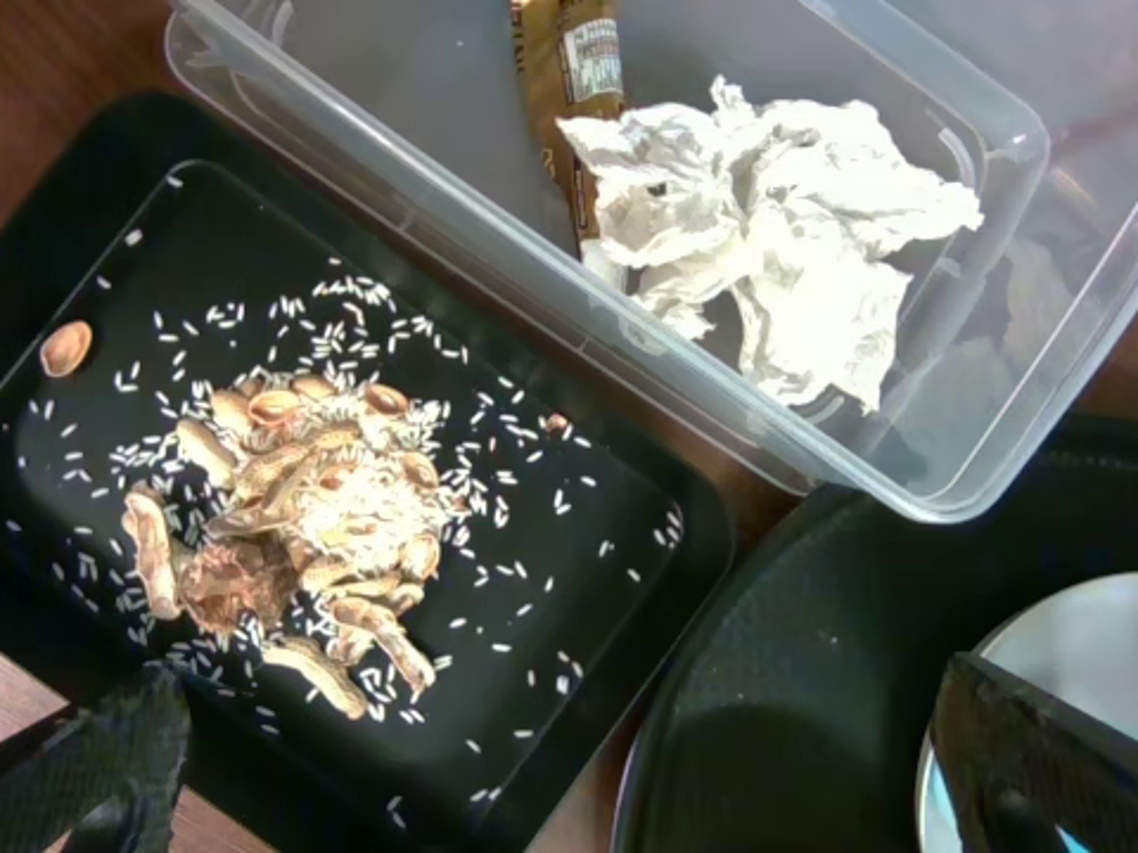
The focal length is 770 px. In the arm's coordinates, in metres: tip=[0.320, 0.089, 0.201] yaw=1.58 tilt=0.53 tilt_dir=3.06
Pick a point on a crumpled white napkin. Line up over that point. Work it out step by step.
Crumpled white napkin: at (781, 214)
Where the gripper would land: (536, 554)
Offset right in the picture ≈ 0.088 m
Offset up in the picture ≈ 0.129 m
Picture right, in the arm's axes = (cos(yaw), sin(yaw)) = (cos(1.58), sin(1.58)) = (-0.009, 1.000)
Picture up, in the arm's axes = (-sin(yaw), cos(yaw)) = (-1.000, -0.009)
Move = offset right × picture right + offset up × picture up = 0.088 × (-0.009, 1.000) + 0.129 × (-1.000, -0.009) = (-0.130, 0.087) m
Goal = tip + move = (0.320, 0.089) + (-0.130, 0.087) = (0.190, 0.176) m
Distance to move = √((-0.130)² + 0.087²) = 0.156 m
Already lined up (within 0.02 m)? 0.156 ≥ 0.02, so no
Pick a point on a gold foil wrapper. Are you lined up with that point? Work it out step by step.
Gold foil wrapper: at (572, 69)
Where the gripper would land: (536, 554)
Offset right in the picture ≈ 0.011 m
Offset up in the picture ≈ 0.182 m
Picture right, in the arm's axes = (cos(yaw), sin(yaw)) = (cos(1.58), sin(1.58)) = (-0.009, 1.000)
Picture up, in the arm's axes = (-sin(yaw), cos(yaw)) = (-1.000, -0.009)
Move = offset right × picture right + offset up × picture up = 0.011 × (-0.009, 1.000) + 0.182 × (-1.000, -0.009) = (-0.182, 0.009) m
Goal = tip + move = (0.320, 0.089) + (-0.182, 0.009) = (0.138, 0.098) m
Distance to move = √((-0.182)² + 0.009²) = 0.182 m
Lined up (within 0.02 m)? 0.182 ≥ 0.02, so no
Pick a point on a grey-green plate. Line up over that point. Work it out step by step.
Grey-green plate: at (1136, 664)
Where the gripper would land: (536, 554)
Offset right in the picture ≈ 0.247 m
Offset up in the picture ≈ -0.043 m
Picture right, in the arm's axes = (cos(yaw), sin(yaw)) = (cos(1.58), sin(1.58)) = (-0.009, 1.000)
Picture up, in the arm's axes = (-sin(yaw), cos(yaw)) = (-1.000, -0.009)
Move = offset right × picture right + offset up × picture up = 0.247 × (-0.009, 1.000) + (-0.043) × (-1.000, -0.009) = (0.041, 0.247) m
Goal = tip + move = (0.320, 0.089) + (0.041, 0.247) = (0.361, 0.336) m
Distance to move = √(0.041² + 0.247²) = 0.250 m
Already lined up (within 0.02 m)? 0.250 ≥ 0.02, so no
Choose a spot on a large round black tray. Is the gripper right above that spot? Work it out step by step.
Large round black tray: at (804, 688)
Where the gripper would land: (536, 554)
Offset right in the picture ≈ 0.109 m
Offset up in the picture ≈ -0.053 m
Picture right, in the arm's axes = (cos(yaw), sin(yaw)) = (cos(1.58), sin(1.58)) = (-0.009, 1.000)
Picture up, in the arm's axes = (-sin(yaw), cos(yaw)) = (-1.000, -0.009)
Move = offset right × picture right + offset up × picture up = 0.109 × (-0.009, 1.000) + (-0.053) × (-1.000, -0.009) = (0.052, 0.109) m
Goal = tip + move = (0.320, 0.089) + (0.052, 0.109) = (0.372, 0.198) m
Distance to move = √(0.052² + 0.109²) = 0.121 m
Lined up (within 0.02 m)? 0.121 ≥ 0.02, so no
